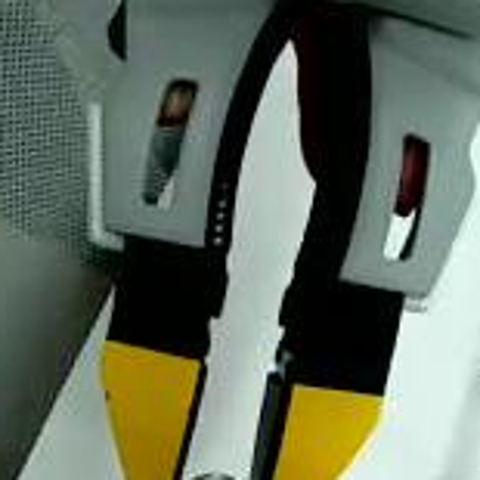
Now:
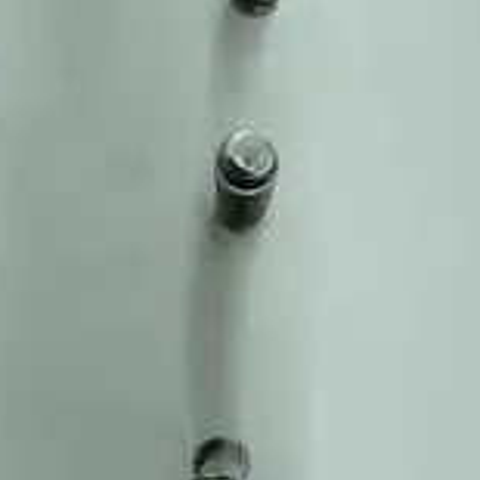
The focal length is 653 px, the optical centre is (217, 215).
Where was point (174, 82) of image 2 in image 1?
[438, 416]
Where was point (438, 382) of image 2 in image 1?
out of view
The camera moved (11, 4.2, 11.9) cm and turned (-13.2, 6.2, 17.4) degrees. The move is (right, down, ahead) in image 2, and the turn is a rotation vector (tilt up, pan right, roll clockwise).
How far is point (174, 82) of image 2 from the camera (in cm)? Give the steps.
Match in image 1: (438, 416)
Lens distortion: too large to triangulate
Depth by eye ≈ 22.2 cm
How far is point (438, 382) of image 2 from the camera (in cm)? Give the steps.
Match in image 1: out of view, so can't triangulate
Depth by eye ≈ 19.9 cm
